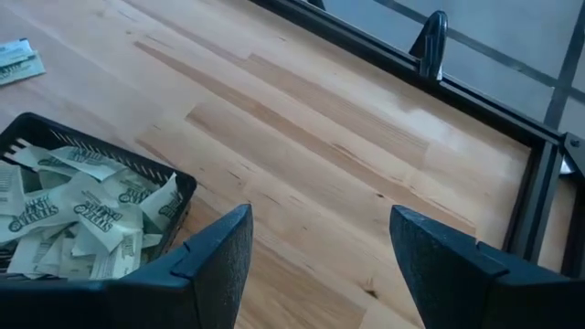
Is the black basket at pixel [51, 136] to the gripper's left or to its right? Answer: left
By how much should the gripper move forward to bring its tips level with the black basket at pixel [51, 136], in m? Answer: 0.134 meters
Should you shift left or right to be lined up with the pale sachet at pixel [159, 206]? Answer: left
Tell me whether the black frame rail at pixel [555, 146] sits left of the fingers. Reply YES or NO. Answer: NO
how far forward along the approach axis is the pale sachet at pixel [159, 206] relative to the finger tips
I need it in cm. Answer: 9.4 centimeters
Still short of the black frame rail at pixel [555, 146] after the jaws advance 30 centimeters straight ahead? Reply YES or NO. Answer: NO
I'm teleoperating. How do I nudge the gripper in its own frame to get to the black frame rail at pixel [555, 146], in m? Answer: right 0.258 meters, down 0.035 meters and forward 0.199 meters
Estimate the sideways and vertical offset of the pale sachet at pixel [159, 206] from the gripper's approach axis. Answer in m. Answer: left 0.111 meters and down 0.047 meters
